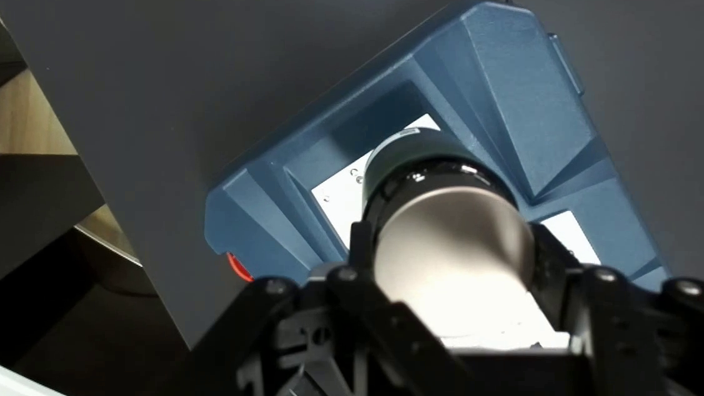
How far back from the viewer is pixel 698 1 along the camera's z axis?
0.347 m

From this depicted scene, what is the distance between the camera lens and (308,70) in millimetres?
382

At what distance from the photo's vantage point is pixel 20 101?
4.346 feet

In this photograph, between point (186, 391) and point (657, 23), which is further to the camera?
point (657, 23)

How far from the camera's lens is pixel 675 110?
1.234 feet

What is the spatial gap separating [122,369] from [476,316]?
5.177ft

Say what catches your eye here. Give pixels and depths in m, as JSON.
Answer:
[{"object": "case lid", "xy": [514, 84], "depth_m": 0.290}]

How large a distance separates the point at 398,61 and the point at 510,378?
0.780 feet

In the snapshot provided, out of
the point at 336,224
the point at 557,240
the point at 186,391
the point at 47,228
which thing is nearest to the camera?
the point at 186,391

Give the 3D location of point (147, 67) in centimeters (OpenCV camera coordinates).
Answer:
(-17.1, -11.0, 39.1)

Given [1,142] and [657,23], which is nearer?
[657,23]

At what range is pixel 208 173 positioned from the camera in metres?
0.421

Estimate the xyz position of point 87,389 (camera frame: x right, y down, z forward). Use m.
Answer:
(-0.779, 0.566, 1.381)

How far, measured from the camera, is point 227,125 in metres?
0.403

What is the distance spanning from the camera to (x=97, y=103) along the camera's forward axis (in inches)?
15.97

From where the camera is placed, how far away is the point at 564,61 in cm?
28.8

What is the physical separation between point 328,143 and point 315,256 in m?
0.088

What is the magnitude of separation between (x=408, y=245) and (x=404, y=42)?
0.198m
